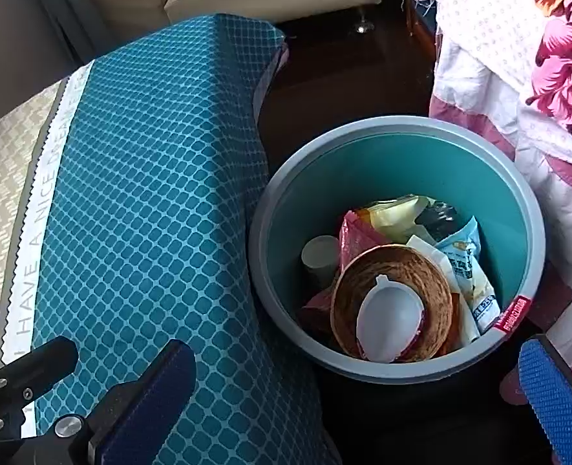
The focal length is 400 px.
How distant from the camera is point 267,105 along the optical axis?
1146mm

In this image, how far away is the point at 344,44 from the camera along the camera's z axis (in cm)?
121.3

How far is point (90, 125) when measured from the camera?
1.304 feet

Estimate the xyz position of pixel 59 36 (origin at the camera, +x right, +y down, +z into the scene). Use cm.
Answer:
(-72.9, -58.4, 97.4)

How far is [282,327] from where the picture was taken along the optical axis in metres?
0.274

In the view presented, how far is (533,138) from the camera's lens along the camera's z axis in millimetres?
306

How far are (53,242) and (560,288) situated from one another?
521 mm

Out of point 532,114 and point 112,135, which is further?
point 112,135

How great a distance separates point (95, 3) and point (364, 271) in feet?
3.642

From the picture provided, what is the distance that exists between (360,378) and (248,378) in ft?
0.255

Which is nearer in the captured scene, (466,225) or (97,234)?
(97,234)

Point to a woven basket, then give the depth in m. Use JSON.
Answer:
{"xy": [429, 288], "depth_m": 0.317}

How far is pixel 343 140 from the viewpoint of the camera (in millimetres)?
358

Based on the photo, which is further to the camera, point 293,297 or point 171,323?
point 293,297

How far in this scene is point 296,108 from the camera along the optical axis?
1118mm

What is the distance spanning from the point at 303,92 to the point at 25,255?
3.205 ft

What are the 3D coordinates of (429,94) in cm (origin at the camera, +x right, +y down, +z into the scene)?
(38.6, -38.7, 100.1)

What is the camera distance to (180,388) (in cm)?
10.6

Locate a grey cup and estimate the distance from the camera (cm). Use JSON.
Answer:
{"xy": [319, 257], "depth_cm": 38.9}

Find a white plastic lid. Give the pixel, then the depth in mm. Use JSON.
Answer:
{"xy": [387, 317], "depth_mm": 318}
